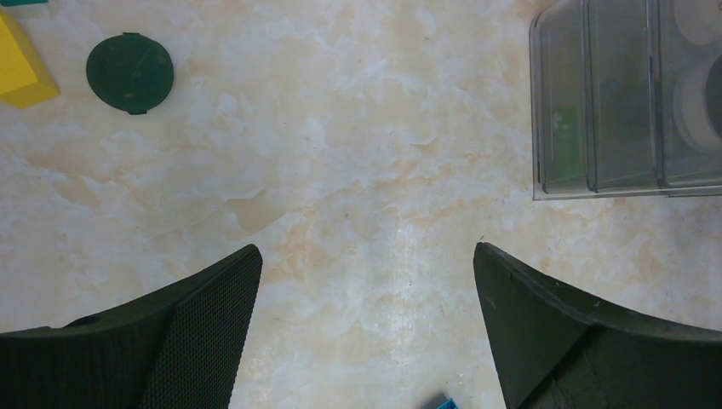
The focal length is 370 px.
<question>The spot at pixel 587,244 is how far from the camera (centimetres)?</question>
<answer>It's about 35.3 centimetres away.</answer>
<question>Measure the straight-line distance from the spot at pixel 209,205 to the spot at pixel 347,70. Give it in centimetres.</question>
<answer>Best guess: 14.8 centimetres.</answer>
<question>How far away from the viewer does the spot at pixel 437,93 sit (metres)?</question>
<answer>Roughly 0.313 metres.</answer>
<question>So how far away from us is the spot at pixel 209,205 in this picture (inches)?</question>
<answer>I'd say 10.3 inches.</answer>
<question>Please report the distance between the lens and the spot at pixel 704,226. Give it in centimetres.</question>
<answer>The depth is 39.8 centimetres.</answer>
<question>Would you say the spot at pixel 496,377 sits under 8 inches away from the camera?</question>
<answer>nope</answer>
